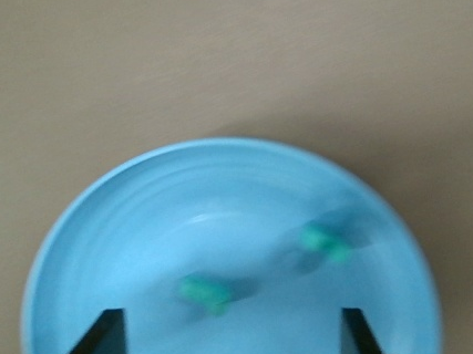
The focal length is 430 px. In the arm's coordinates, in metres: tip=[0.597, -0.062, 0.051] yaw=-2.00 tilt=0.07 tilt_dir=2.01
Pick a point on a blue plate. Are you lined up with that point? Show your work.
Blue plate: pixel (214, 211)
Going straight down, the gripper lands at: (245, 268)
Gap right in the picture ~ -0.016 m
Gap up in the picture ~ 0.029 m
Picture right, in the arm's axes = (cos(yaw), sin(yaw)) = (cos(-2.00), sin(-2.00)) = (-0.416, -0.909)
Picture up, in the arm's axes = (-sin(yaw), cos(yaw)) = (0.909, -0.416)
Move = gap right * picture right + gap up * picture up = -0.016 * (-0.416, -0.909) + 0.029 * (0.909, -0.416) = (0.033, 0.002) m
Goal = tip + move = (0.597, -0.062) + (0.033, 0.002) = (0.630, -0.060) m
Length of the move = sqrt(0.033**2 + 0.002**2) = 0.033 m
Lined up (within 0.02 m)? 0.033 >= 0.02, so no
